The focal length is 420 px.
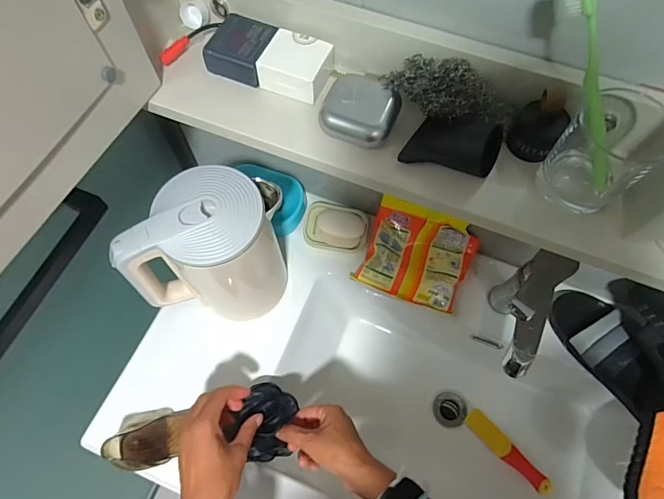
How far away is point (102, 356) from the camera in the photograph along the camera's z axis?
1.031m

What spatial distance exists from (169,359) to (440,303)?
430mm

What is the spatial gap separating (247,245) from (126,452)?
352mm

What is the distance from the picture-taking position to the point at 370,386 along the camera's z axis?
742mm

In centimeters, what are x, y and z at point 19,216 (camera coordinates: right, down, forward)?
(-25.3, -2.7, 34.1)

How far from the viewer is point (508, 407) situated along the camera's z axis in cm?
77.9

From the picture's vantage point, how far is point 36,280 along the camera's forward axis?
0.529 m

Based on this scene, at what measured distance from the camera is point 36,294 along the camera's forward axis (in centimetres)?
53.2

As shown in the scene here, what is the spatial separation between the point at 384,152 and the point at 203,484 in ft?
1.266

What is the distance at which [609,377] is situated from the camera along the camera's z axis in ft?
2.039

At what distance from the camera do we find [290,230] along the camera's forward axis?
71.2 cm

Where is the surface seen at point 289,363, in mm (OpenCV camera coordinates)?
(-66, 179, 662)

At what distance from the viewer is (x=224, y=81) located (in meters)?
0.440

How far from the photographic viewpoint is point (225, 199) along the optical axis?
1.573 feet

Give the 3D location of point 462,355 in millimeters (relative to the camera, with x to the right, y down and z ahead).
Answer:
(251, 203, 812)

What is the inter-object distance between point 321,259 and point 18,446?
30.20 inches

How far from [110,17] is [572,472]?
2.902 feet

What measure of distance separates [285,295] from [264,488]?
0.278 metres

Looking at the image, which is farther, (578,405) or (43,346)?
(43,346)

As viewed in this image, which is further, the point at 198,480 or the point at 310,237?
the point at 310,237

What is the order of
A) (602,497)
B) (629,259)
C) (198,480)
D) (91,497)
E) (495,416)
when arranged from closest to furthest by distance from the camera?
(629,259)
(198,480)
(602,497)
(495,416)
(91,497)

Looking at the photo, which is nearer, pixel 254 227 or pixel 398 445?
pixel 254 227

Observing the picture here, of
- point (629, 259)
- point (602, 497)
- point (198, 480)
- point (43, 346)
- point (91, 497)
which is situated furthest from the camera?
point (91, 497)
